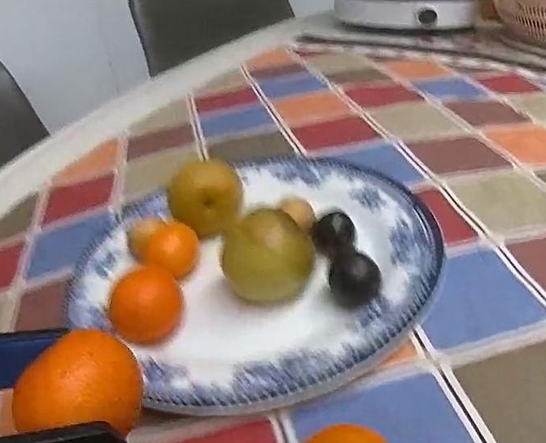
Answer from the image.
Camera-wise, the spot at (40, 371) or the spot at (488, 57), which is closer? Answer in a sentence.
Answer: Looking at the spot at (40, 371) and the spot at (488, 57), the camera sits closer to the spot at (40, 371).
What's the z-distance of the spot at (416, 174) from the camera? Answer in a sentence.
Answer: Measured from the camera, the spot at (416, 174) is 35.8 centimeters away.
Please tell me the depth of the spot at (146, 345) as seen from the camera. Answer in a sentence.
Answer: The depth of the spot at (146, 345) is 24.2 centimeters.
